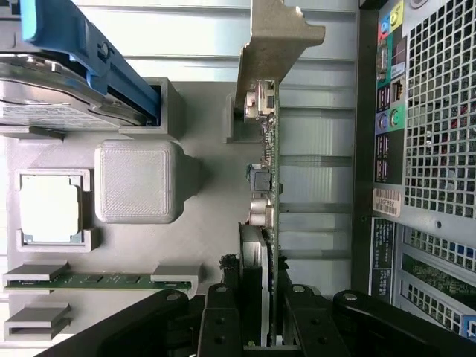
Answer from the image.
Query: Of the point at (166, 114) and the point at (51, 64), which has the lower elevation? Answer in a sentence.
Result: It's the point at (166, 114).
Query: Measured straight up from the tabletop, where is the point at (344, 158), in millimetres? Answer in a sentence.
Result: Its height is 0 millimetres.
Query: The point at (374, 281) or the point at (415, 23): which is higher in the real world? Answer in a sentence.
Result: It's the point at (415, 23).
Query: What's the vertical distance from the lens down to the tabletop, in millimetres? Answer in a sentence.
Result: It's 240 millimetres up.
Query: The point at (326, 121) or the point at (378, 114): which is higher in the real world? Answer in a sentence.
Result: The point at (378, 114) is higher.
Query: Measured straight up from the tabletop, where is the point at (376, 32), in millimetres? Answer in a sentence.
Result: It's 18 millimetres up.
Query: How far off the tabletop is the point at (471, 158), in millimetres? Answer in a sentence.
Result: Its height is 108 millimetres.
